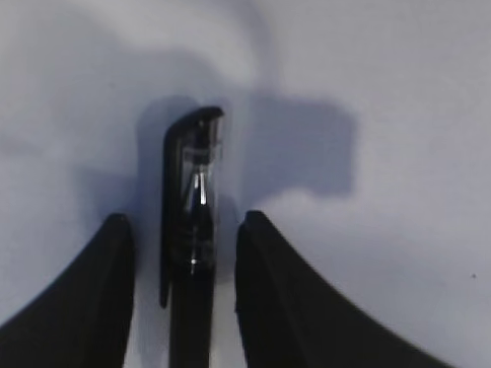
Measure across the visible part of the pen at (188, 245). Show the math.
Physical size: about 1.3 cm
Opposite edges: (161, 244), (215, 246)
Apparent size = sqrt((215 - 161)^2 + (246 - 244)^2) = 54 px
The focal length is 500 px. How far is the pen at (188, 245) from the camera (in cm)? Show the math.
Depth = focal length * physical size / apparent size = 500 * 1.3 / 54 = 12.0 cm
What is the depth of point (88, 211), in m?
0.12
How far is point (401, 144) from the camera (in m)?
0.12
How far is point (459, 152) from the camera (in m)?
0.12
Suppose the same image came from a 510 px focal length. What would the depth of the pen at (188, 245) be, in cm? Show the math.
Depth = focal length * physical size / apparent size = 510 * 1.3 / 54 = 12.3 cm
